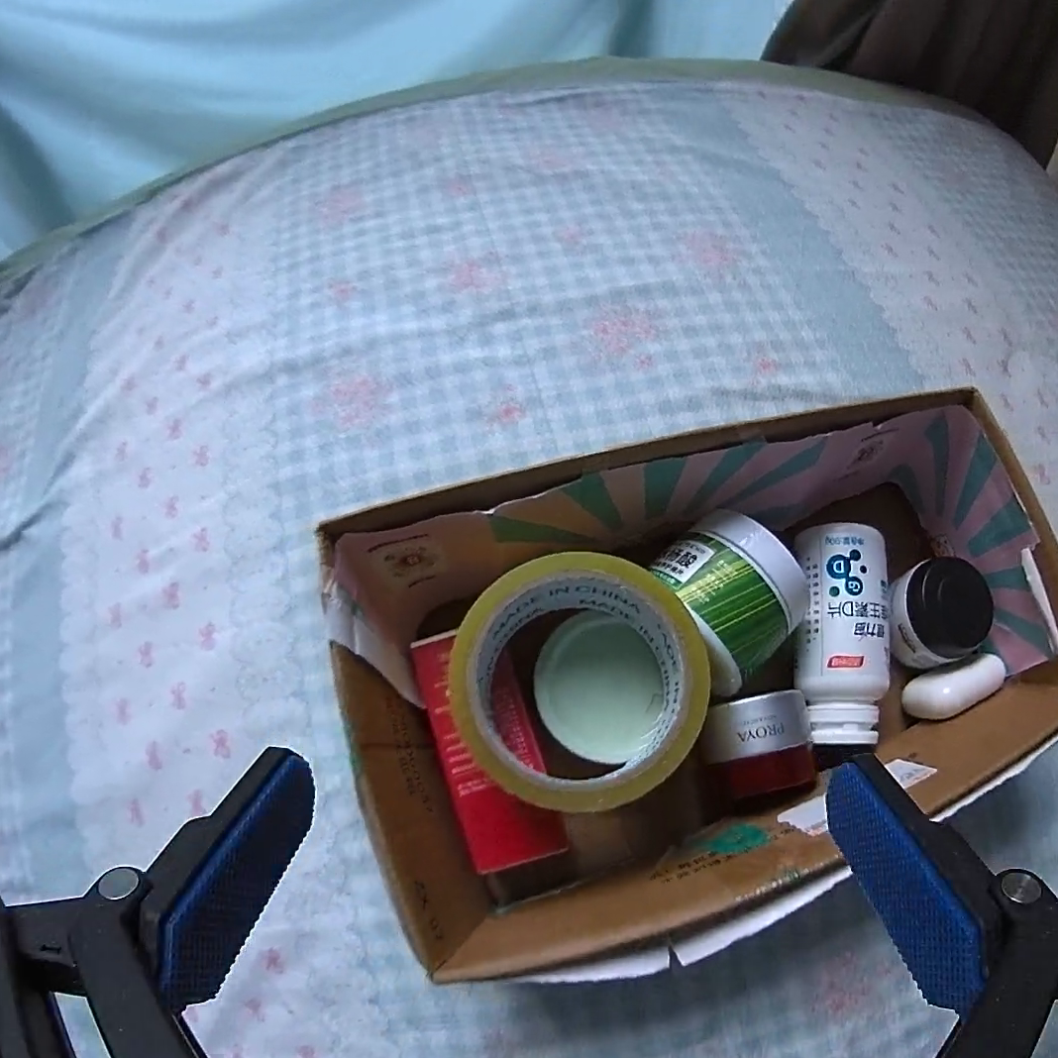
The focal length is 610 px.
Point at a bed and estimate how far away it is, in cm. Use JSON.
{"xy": [475, 292], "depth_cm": 36.9}
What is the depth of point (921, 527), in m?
0.323
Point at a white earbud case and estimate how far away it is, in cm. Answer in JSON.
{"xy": [952, 683], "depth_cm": 26.4}
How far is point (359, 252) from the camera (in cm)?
38.3
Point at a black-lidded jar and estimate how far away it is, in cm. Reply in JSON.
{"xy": [946, 605], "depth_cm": 26.5}
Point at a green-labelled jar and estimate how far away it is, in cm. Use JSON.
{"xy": [740, 595], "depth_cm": 24.5}
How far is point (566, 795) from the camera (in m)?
0.202
